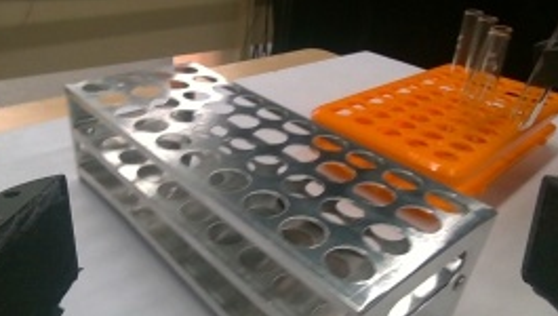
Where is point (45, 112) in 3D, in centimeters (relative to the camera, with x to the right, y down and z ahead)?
(-24.7, -4.8, 47.0)

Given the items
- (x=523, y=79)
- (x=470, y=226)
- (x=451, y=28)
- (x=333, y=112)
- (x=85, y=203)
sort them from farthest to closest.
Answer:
(x=451, y=28), (x=523, y=79), (x=333, y=112), (x=85, y=203), (x=470, y=226)

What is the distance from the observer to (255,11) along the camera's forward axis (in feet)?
6.17

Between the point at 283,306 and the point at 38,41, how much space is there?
1557 mm

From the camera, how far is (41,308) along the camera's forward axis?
2.84 inches

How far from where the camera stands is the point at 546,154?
450mm

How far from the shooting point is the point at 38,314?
0.07 metres

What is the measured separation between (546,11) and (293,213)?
1.14 meters

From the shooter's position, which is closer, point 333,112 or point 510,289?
point 510,289

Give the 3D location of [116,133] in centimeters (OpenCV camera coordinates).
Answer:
(-9.9, -1.5, 27.3)

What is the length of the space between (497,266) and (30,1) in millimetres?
1531

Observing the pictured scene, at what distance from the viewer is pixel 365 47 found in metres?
1.50

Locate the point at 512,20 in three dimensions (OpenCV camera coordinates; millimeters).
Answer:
(560, -330, 1151)

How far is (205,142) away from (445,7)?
47.63 inches

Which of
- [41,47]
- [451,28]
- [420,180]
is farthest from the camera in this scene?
[41,47]

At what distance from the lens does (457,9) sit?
1.25 m

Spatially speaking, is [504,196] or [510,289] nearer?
[510,289]

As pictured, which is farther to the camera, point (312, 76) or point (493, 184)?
point (312, 76)

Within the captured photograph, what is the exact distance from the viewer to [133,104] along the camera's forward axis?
0.905 ft

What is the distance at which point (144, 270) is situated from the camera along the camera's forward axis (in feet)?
0.83

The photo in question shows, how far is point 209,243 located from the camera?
21.4 centimetres

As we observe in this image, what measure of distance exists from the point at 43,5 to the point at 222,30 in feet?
2.29

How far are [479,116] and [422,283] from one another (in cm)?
24.9
